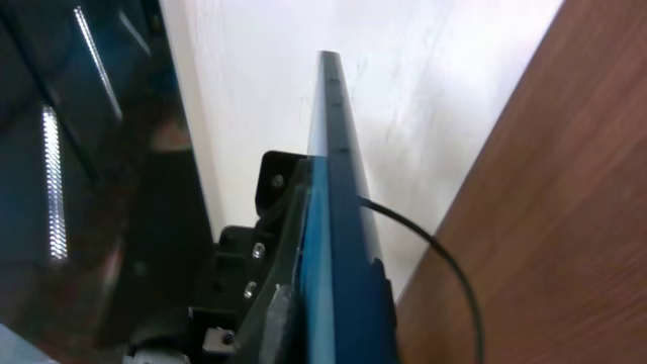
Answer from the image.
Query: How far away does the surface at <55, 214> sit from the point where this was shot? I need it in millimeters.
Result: 1426mm
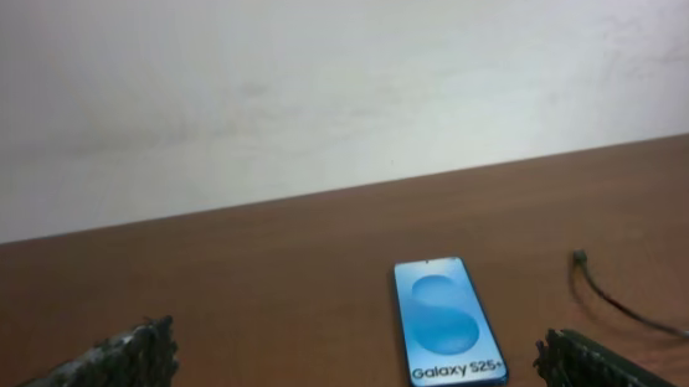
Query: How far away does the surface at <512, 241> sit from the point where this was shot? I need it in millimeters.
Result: 456mm
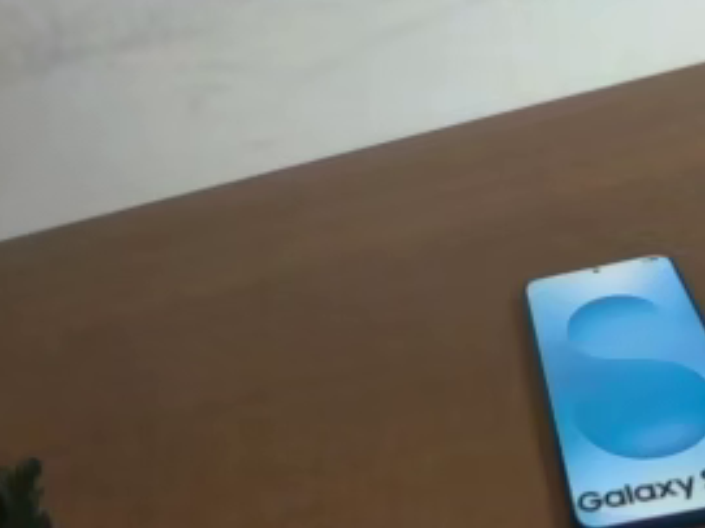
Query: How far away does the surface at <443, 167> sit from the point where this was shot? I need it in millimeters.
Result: 570mm
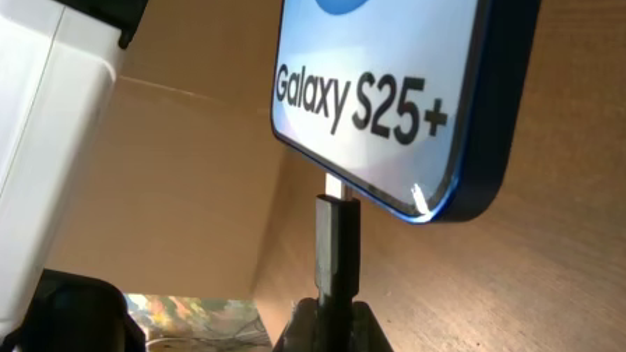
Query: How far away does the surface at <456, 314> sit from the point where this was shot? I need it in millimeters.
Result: 407mm
